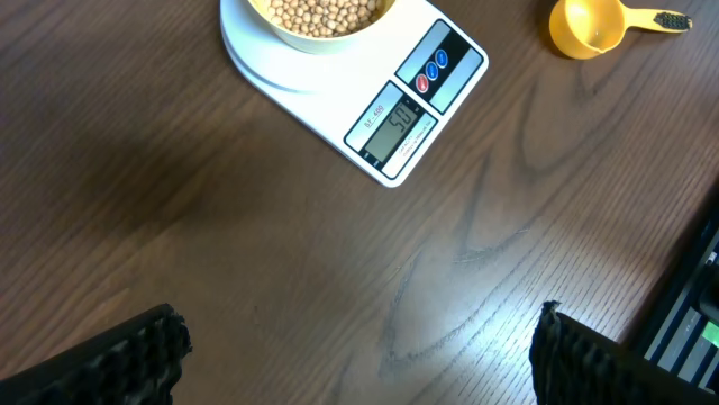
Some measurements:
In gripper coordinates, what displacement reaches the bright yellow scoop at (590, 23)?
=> right: 21.2cm; up: 7.4cm; forward: 30.7cm
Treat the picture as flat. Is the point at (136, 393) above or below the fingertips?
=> below
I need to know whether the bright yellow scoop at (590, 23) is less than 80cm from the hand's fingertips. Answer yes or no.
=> yes
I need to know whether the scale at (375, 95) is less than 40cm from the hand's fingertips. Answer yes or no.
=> yes
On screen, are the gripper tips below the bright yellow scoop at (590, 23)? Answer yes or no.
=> yes
